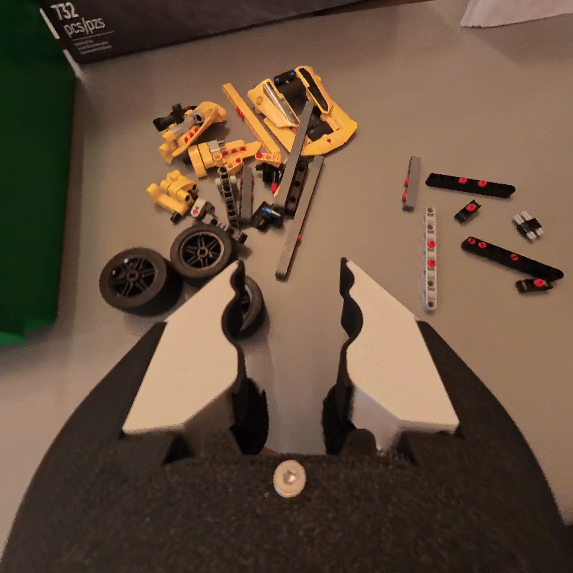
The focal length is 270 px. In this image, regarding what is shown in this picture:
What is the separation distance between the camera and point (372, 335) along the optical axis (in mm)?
86

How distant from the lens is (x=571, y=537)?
0.14 meters

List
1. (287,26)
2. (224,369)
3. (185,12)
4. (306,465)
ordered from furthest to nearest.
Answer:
(287,26) → (185,12) → (224,369) → (306,465)

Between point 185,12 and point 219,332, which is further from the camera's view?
point 185,12

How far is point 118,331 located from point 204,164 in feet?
0.48

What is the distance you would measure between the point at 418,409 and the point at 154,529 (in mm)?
57

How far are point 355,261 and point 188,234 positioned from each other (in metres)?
0.12

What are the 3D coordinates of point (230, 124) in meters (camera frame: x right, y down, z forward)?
(-0.053, -0.153, 0.264)

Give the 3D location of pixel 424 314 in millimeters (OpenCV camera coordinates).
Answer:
(100, 20, 196)

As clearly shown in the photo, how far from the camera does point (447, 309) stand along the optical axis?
7.72 inches

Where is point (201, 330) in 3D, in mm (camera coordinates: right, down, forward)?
(-27, 14, 89)

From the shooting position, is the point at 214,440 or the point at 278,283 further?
the point at 278,283

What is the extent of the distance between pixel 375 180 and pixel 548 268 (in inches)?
5.75

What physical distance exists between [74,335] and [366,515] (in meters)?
0.22

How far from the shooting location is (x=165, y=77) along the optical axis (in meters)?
0.29

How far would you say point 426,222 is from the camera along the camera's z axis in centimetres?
21.6

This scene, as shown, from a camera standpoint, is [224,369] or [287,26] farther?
[287,26]

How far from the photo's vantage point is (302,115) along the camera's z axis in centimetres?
24.5

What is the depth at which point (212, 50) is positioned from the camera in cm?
30.3

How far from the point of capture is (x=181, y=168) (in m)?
0.25

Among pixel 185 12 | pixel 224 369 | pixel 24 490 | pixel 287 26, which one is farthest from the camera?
pixel 287 26

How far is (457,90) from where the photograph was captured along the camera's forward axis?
0.28 m

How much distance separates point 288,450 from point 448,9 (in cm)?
50.1
